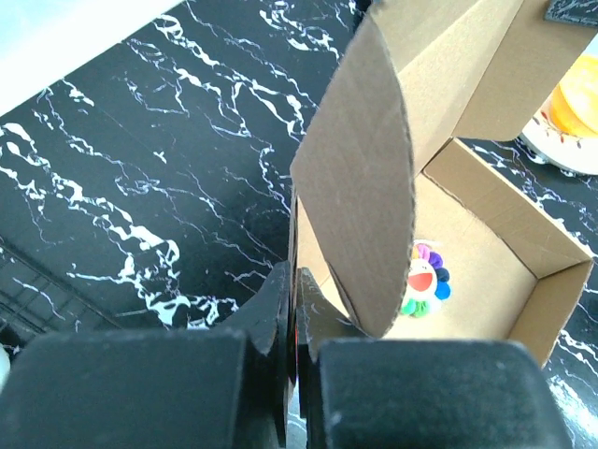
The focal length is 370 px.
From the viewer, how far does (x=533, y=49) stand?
0.27m

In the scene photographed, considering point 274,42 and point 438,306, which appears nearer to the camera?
point 438,306

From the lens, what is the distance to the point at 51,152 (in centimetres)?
33.5

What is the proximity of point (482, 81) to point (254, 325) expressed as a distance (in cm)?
30.7

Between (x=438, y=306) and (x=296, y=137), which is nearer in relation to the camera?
(x=438, y=306)

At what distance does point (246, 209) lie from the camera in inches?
14.12

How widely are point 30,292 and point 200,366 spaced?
1.103 feet

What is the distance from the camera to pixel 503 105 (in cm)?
31.4

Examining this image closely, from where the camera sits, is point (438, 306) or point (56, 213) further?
point (438, 306)

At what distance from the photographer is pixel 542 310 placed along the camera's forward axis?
35.6cm

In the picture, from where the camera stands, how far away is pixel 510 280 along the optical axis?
0.39m

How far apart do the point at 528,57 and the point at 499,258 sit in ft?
0.69

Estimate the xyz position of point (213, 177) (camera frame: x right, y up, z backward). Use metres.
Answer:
(-0.086, 0.050, -0.362)

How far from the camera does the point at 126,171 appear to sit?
34.5cm

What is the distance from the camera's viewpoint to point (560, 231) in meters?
0.35

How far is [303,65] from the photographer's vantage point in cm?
43.8

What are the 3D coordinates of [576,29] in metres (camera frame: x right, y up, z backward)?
(0.188, 0.136, -0.247)

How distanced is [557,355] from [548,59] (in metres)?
0.29

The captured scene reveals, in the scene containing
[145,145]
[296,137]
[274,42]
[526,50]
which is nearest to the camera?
[526,50]

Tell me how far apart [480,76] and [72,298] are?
14.88 inches

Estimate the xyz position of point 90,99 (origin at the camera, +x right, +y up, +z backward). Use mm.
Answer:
(-211, 129, -362)

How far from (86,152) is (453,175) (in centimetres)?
37.3

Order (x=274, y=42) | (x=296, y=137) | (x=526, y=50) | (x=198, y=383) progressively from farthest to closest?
(x=274, y=42) → (x=296, y=137) → (x=526, y=50) → (x=198, y=383)
